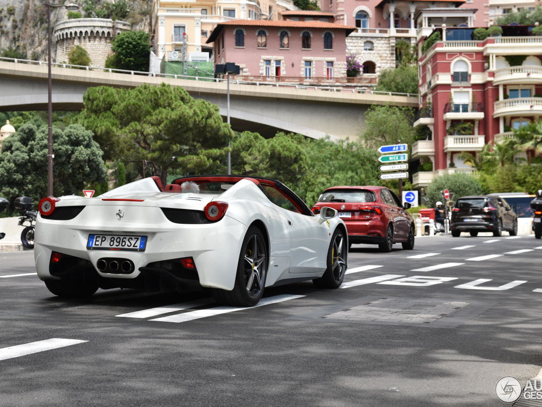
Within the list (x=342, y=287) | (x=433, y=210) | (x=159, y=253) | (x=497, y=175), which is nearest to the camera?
(x=159, y=253)

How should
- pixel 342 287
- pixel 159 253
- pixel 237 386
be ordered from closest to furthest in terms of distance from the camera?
pixel 237 386, pixel 159 253, pixel 342 287

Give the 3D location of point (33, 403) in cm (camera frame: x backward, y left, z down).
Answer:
(-399, 114, 96)

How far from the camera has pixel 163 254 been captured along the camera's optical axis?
7348mm

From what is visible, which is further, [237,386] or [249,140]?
[249,140]

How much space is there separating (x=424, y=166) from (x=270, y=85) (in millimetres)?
15833

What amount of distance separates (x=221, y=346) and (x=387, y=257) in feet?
39.4

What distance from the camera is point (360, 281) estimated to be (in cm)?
1155

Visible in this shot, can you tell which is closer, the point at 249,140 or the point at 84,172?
the point at 84,172

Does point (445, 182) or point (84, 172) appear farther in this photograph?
point (445, 182)

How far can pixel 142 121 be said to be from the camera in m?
54.9

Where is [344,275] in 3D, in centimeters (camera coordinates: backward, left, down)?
(-1239, -109, 107)

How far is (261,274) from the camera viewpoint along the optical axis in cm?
823

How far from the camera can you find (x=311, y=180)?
6711 cm

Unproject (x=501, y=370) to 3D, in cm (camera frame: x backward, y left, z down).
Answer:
(-523, -144, 104)

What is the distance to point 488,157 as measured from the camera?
66.3m

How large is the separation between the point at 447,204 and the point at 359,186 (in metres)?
30.5

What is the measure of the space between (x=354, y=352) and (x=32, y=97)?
5497 centimetres

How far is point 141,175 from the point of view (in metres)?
68.2

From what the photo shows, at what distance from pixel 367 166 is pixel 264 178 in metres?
61.4

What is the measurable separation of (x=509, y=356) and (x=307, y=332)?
156cm

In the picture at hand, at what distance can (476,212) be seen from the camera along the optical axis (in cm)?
3330

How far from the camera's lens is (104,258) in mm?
7501
